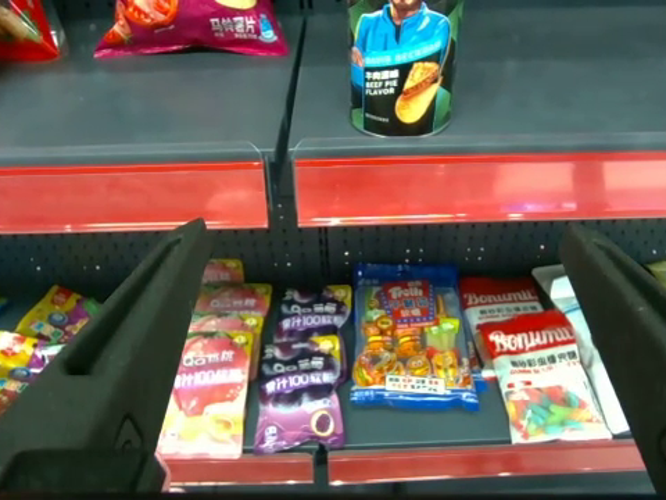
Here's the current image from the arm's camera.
Q1. Need the farther of the spot at pixel column 15, row 320 and the spot at pixel column 647, row 154 from the camera.
A. the spot at pixel column 15, row 320
B. the spot at pixel column 647, row 154
A1. A. the spot at pixel column 15, row 320

Q2. Estimate the camera's range to the spot at pixel column 526, row 254.
A. 40.4 cm
B. 71.3 cm
C. 13.0 cm
D. 22.9 cm
A2. B. 71.3 cm

Q3. From this vantage point, how far off is the spot at pixel column 72, row 84?
A. 36.2 cm
B. 52.5 cm
A3. A. 36.2 cm

Q4. Depth estimate for the spot at pixel column 54, row 263, please.
A. 76.1 cm
B. 295.0 cm
C. 149.8 cm
D. 38.6 cm
A4. A. 76.1 cm

Q5. Can you tell how far the spot at pixel column 350, row 345 is from the camera?
A. 62.0 cm
B. 28.8 cm
C. 90.8 cm
D. 42.3 cm
A5. A. 62.0 cm

Q6. dist the spot at pixel column 647, row 154 to the spot at pixel column 54, row 263?
A. 343.8 cm
B. 167.5 cm
C. 81.6 cm
A6. C. 81.6 cm

Q7. Now find how far the spot at pixel column 72, row 84 is from the spot at pixel column 526, row 254.
A. 17.2 cm
B. 33.1 cm
C. 122.0 cm
D. 63.5 cm
A7. D. 63.5 cm

